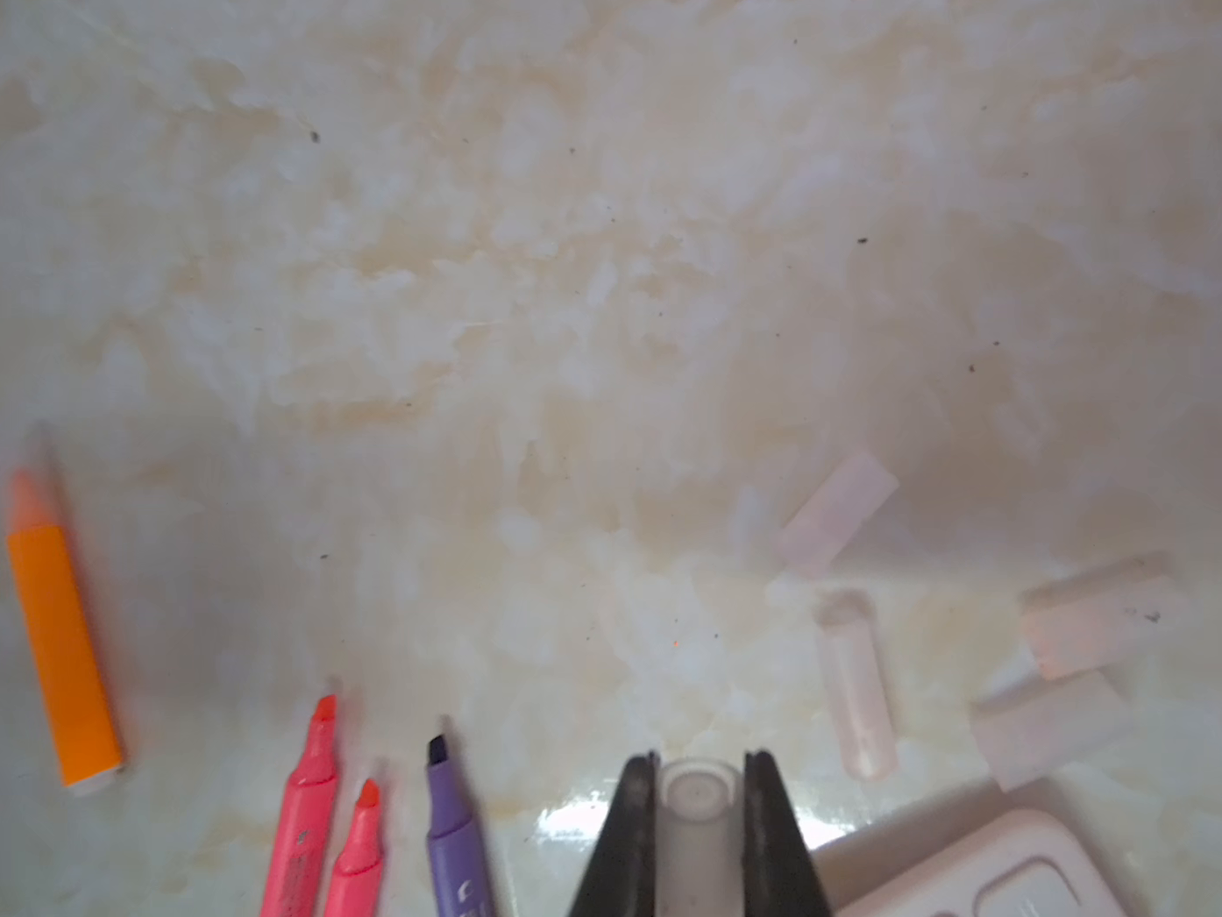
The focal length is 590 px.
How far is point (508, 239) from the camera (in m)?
0.198
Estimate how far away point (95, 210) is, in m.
0.242
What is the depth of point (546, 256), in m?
0.195
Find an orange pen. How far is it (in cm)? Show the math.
Position in the image: (53, 610)
Endpoints: (19, 469), (97, 787)
Size in the image = √((97 − 19)² + (787 − 469)²) = 327 px
True size ≈ 12.2 cm
Depth = focal length × true size ÷ size in the image = 590 × 12.2 ÷ 327 = 22.0 cm
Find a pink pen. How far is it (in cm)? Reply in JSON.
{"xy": [309, 789], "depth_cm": 19.8}
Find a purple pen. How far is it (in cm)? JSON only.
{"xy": [456, 836], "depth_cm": 18.5}
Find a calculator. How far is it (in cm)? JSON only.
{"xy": [1005, 906], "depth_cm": 14.4}
